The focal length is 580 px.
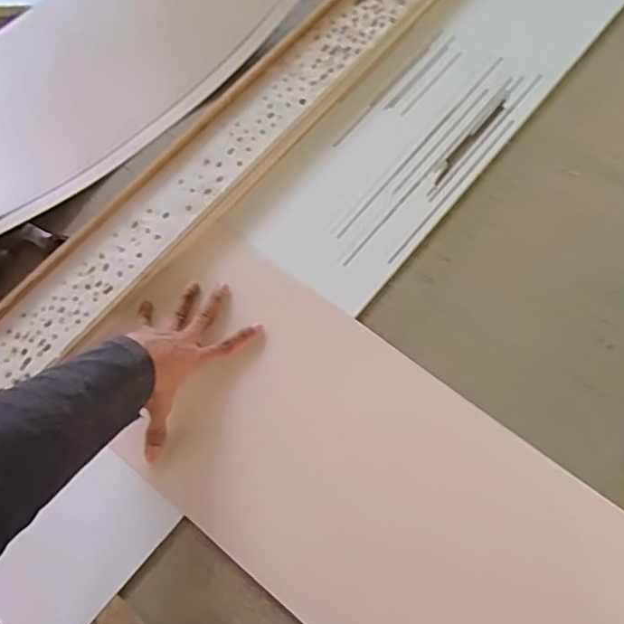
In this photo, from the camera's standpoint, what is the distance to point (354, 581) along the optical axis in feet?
2.124

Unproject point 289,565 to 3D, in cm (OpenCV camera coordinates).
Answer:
(-2.6, 29.0, 64.4)

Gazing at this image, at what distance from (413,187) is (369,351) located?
223 mm

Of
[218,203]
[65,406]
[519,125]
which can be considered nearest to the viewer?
[65,406]

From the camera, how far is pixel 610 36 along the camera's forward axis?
846mm

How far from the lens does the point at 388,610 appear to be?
0.635 m

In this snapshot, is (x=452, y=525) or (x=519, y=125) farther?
(x=519, y=125)

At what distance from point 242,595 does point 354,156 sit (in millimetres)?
540

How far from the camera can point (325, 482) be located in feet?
2.193

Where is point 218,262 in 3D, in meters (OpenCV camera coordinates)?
(-0.114, -0.058, 0.691)

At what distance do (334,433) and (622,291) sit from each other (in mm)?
370

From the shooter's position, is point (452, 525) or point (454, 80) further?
point (454, 80)

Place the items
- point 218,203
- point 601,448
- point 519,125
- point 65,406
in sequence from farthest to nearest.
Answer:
point 519,125
point 218,203
point 601,448
point 65,406

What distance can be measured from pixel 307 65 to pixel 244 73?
8.6cm

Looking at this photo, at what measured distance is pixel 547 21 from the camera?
33.40 inches

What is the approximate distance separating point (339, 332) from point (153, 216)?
0.898ft

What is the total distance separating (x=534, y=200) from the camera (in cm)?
74.6

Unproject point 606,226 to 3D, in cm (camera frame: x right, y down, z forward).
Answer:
(35.1, -10.1, 72.7)

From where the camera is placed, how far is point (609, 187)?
0.752 meters

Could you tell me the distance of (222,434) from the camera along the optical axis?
639 millimetres

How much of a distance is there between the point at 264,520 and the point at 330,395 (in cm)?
16.2

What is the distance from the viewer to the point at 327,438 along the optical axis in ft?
2.215

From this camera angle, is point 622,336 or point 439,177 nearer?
point 622,336
